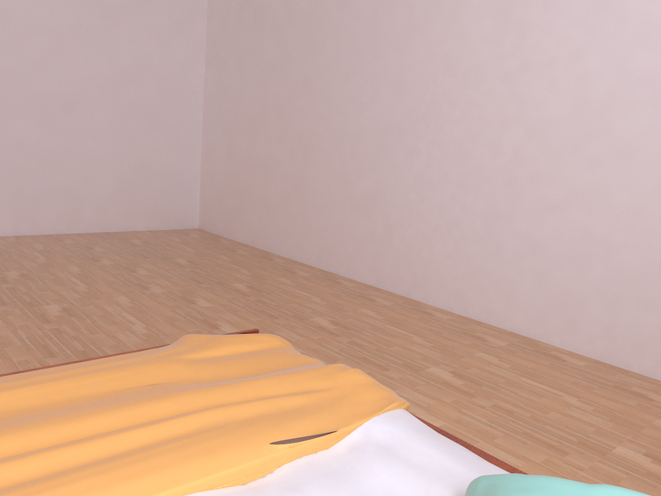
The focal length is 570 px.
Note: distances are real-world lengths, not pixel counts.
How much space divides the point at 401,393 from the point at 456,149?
5.57 feet

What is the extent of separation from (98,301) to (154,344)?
742 millimetres

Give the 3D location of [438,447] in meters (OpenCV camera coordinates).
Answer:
(0.24, 0.43, 1.25)

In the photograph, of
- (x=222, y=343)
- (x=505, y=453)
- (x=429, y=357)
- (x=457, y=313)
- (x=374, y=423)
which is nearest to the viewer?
(x=374, y=423)

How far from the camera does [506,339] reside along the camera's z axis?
3062mm

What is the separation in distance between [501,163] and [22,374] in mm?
2578

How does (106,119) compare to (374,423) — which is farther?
(106,119)

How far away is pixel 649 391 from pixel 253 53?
12.8 feet

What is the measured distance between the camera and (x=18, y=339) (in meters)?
2.50

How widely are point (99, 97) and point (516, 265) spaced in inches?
148

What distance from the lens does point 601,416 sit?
221cm

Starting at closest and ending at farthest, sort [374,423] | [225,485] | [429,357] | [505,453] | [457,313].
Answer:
[225,485] → [374,423] → [505,453] → [429,357] → [457,313]

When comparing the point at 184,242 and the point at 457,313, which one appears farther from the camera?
the point at 184,242

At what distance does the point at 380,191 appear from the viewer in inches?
153

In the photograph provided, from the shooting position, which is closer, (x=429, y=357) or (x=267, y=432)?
(x=267, y=432)

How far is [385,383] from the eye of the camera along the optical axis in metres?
2.35

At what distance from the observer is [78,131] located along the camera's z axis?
4.87 meters

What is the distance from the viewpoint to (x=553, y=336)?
302cm

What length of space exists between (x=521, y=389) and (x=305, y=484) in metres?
1.58

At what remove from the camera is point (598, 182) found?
110 inches

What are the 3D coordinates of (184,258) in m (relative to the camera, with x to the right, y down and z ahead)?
(-1.12, 0.08, 4.37)

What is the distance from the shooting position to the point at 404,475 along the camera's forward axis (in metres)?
1.13

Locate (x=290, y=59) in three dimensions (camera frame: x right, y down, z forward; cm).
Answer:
(-32, -149, 454)
